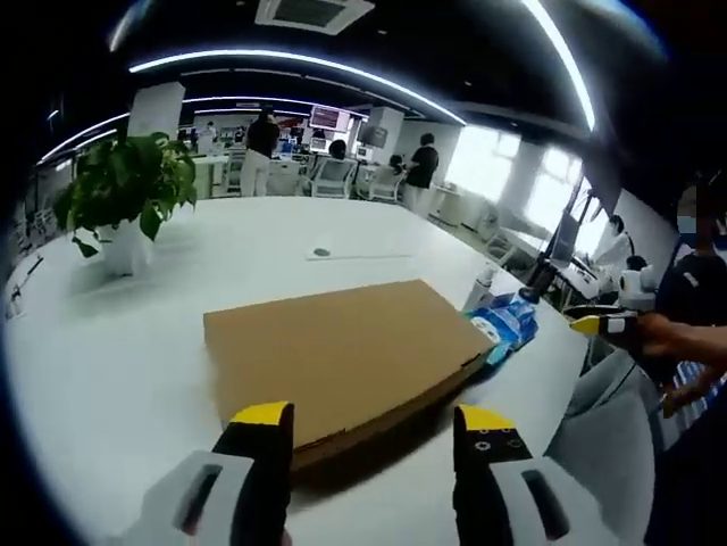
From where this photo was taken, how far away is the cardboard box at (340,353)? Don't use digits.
Twenty-one centimetres.
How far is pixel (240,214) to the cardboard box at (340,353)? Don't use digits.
Seventy centimetres.
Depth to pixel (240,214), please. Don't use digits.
Sixty-seven centimetres.
